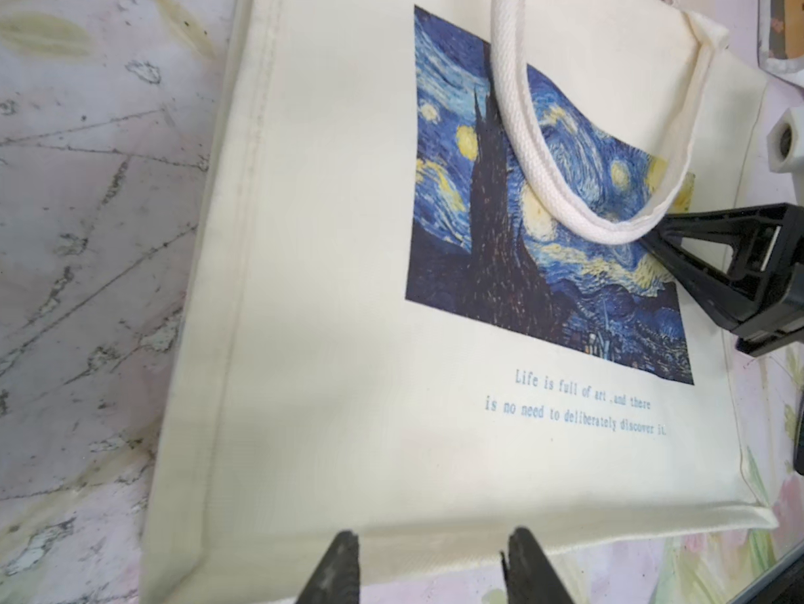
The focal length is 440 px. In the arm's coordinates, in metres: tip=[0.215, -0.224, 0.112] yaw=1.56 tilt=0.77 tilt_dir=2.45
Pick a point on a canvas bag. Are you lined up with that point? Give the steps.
Canvas bag: at (397, 299)
Spot straight below the gripper: (306, 461)
Offset right in the picture: about 0.028 m
Offset up in the picture: about 0.061 m
Picture right, in the arm's axes = (cos(yaw), sin(yaw)) = (cos(1.56), sin(1.56)) = (0.011, 1.000)
Picture up, in the arm's axes = (-sin(yaw), cos(yaw)) = (-1.000, 0.011)
Move = offset right * picture right + offset up * picture up = 0.028 * (0.011, 1.000) + 0.061 * (-1.000, 0.011) = (-0.061, 0.029) m
Target = tip + move = (0.215, -0.224) + (-0.061, 0.029) = (0.154, -0.195) m
Length of the move = sqrt((-0.061)^2 + 0.029^2) = 0.068 m
Lined up (within 0.02 m)? 0.068 >= 0.02, so no
